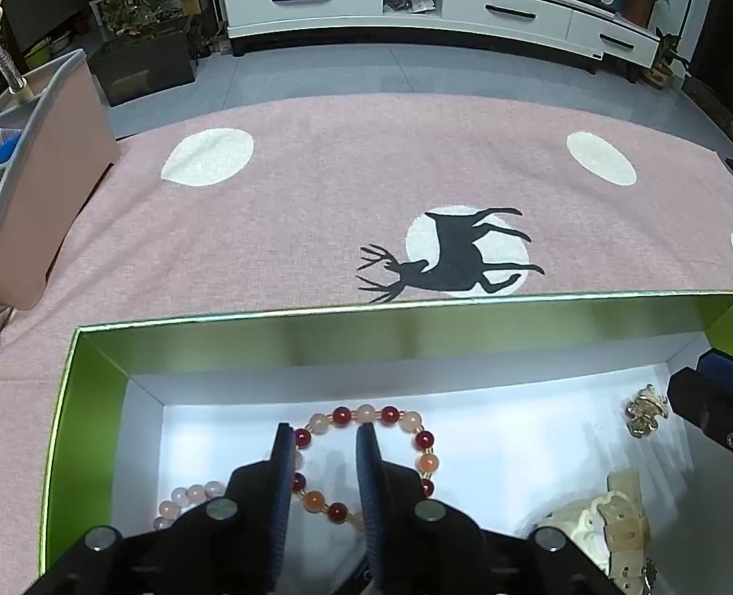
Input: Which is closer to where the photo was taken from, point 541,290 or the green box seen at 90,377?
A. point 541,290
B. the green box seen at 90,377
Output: B. the green box seen at 90,377
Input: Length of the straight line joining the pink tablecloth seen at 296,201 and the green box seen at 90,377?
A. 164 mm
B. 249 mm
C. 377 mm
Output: A. 164 mm
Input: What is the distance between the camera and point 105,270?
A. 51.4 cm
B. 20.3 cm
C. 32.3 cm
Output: B. 20.3 cm
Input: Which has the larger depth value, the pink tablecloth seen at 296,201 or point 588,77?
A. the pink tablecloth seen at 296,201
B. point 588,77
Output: B. point 588,77
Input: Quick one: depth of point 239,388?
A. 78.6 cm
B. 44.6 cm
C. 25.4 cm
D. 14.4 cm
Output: D. 14.4 cm
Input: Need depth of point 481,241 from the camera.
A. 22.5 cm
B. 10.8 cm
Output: A. 22.5 cm
